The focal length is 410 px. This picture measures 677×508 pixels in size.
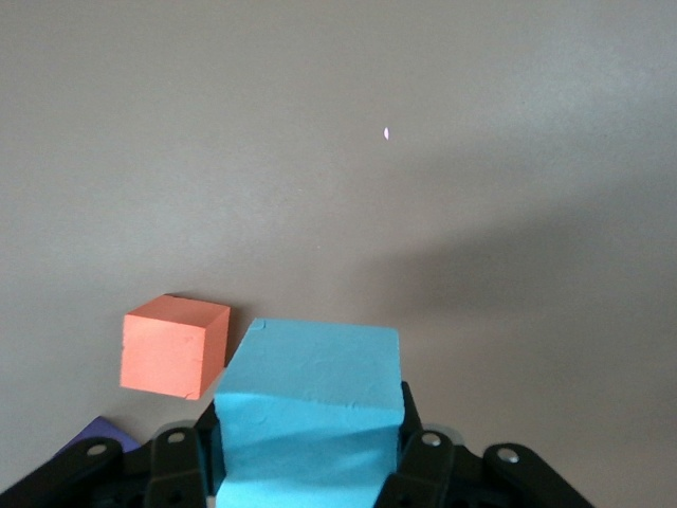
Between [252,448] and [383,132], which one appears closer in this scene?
[252,448]

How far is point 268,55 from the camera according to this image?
0.325 m

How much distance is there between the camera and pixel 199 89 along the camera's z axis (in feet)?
1.088

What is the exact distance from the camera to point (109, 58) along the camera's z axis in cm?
33.0

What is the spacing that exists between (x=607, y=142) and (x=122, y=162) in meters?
0.399

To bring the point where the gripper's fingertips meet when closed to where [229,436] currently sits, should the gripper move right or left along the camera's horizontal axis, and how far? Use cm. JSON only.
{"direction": "left", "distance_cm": 2.6}

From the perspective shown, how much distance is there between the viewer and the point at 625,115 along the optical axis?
0.322 metres

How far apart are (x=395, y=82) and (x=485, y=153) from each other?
0.092 m

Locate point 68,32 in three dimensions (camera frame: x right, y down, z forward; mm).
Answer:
(-221, -183, 328)

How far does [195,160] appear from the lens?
13.44 inches

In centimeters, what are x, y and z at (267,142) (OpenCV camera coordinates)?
(-6.1, -9.5, 33.6)

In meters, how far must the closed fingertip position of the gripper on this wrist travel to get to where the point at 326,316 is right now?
0.196

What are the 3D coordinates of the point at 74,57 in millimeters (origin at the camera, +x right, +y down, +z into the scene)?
(-218, -164, 331)

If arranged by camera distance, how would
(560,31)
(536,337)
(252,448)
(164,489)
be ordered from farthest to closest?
(536,337)
(560,31)
(252,448)
(164,489)

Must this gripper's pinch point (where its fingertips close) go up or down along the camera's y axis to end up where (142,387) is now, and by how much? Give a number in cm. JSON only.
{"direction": "down", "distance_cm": 3.7}

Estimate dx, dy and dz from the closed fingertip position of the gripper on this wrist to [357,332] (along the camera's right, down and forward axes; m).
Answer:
(0.017, -0.031, 0.008)

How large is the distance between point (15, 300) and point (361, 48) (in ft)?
1.231

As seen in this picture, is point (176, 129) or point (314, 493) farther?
point (176, 129)

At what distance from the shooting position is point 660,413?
1.186ft

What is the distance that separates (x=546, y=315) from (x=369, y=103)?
9.18 inches

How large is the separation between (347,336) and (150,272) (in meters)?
0.256

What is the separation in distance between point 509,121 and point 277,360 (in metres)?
0.279

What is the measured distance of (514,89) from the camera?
0.322 m

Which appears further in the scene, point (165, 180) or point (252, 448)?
point (165, 180)

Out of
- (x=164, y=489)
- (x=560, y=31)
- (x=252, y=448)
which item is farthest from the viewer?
(x=560, y=31)

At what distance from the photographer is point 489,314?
1.157ft

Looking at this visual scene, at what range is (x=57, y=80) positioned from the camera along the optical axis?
1.099 feet
